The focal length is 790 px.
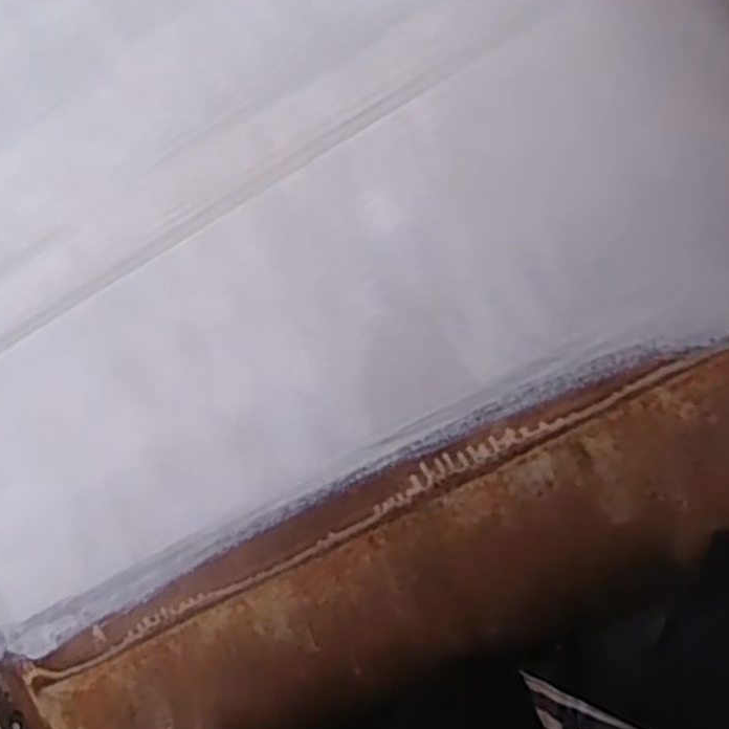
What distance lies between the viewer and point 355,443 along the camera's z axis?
0.544m

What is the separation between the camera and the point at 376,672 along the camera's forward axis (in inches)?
22.31

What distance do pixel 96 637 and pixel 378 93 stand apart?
436 millimetres

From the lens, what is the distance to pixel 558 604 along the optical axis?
55.8 centimetres

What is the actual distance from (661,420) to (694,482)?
0.157 ft

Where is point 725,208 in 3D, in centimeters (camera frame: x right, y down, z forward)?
(23.1, -10.3, 54.7)

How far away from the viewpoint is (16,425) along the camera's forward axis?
22.49 inches

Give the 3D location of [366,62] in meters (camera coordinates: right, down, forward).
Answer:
(0.000, -0.206, 0.531)

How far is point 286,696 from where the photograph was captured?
575mm

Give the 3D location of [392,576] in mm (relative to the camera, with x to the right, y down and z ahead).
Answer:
(16, 143, 559)

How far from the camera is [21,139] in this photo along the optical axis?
0.536 m

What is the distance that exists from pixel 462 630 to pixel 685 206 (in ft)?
1.039

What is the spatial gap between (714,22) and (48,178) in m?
0.478

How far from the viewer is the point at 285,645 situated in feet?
1.860

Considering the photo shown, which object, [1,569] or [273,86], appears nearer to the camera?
[273,86]

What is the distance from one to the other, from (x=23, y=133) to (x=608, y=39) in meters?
0.409

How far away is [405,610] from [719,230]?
1.060 feet

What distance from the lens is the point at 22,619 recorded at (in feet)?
1.934

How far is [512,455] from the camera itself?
1.785 feet
